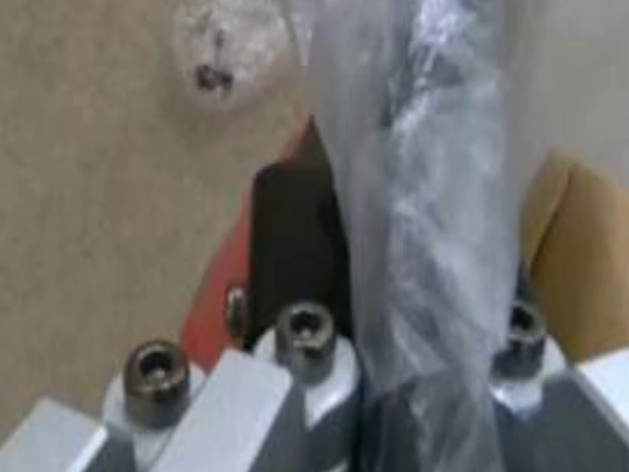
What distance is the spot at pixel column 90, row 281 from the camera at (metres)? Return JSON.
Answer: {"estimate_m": 0.475}
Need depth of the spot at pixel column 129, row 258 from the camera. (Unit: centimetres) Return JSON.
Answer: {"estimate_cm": 48.9}
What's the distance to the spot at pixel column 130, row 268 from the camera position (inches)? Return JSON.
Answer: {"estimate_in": 19.2}
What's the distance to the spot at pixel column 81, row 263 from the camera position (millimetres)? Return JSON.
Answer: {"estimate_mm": 478}
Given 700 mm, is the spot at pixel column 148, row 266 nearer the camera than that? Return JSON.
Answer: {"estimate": true}
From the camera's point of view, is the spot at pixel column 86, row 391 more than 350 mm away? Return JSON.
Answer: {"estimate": true}
